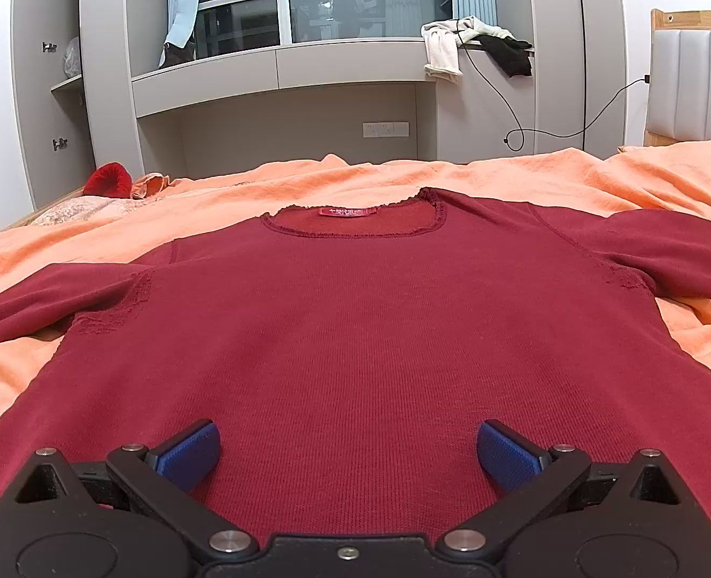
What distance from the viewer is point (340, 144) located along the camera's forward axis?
2.185m

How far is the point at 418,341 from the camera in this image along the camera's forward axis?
8.32 inches

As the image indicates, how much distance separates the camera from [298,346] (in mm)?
211

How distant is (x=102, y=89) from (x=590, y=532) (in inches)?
85.52

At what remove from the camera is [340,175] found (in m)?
0.589

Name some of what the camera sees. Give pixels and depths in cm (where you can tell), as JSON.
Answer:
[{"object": "orange bed cover", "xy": [664, 184], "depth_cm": 46.0}, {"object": "window ledge", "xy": [291, 62]}]

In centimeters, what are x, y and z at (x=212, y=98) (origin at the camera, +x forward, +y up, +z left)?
(158.5, 87.3, 63.5)

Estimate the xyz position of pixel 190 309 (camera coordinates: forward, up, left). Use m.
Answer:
(0.254, -0.012, 0.110)

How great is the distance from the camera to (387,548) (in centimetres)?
5.6

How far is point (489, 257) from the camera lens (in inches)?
12.16

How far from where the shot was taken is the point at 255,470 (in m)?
0.141

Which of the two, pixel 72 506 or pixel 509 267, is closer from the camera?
pixel 72 506

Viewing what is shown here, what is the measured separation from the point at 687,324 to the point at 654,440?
17.2cm

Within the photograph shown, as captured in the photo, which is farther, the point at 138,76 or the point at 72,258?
the point at 138,76

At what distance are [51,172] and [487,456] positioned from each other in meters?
2.293

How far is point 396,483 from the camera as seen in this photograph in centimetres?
13.6

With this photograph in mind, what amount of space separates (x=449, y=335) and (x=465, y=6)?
90.97 inches

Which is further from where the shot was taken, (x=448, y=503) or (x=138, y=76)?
(x=138, y=76)
